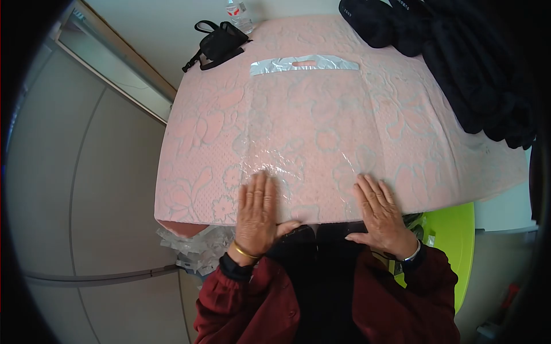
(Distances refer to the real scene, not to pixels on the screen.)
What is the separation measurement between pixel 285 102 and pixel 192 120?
0.883 feet

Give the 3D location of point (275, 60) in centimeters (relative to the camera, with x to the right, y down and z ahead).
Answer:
(0.3, -33.9, 41.6)

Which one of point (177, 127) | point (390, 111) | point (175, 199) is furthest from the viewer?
point (177, 127)

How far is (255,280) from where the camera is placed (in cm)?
52.6

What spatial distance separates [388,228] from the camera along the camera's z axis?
0.266m

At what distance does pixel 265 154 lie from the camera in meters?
0.377

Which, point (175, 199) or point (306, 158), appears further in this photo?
point (175, 199)

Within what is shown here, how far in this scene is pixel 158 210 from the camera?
410mm

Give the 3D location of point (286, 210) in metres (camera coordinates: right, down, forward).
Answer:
(0.024, 0.059, 0.343)

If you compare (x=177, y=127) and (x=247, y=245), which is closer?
(x=247, y=245)

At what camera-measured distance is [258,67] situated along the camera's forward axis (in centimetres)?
42.9

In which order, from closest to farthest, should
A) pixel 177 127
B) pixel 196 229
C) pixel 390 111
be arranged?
pixel 390 111, pixel 177 127, pixel 196 229

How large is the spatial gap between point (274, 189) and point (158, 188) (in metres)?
0.343

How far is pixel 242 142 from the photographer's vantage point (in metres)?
0.396

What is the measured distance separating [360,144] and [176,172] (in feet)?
1.502

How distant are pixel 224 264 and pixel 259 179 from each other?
186 mm

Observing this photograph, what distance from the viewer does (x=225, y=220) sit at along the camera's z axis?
0.366m

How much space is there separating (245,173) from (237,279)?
0.728 ft

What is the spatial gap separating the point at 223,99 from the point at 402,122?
478 mm

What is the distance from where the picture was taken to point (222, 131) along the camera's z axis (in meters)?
0.417

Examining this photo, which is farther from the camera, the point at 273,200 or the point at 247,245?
the point at 273,200

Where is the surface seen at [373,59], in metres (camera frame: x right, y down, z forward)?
(0.300, -0.367, 0.377)

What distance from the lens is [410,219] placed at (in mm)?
751
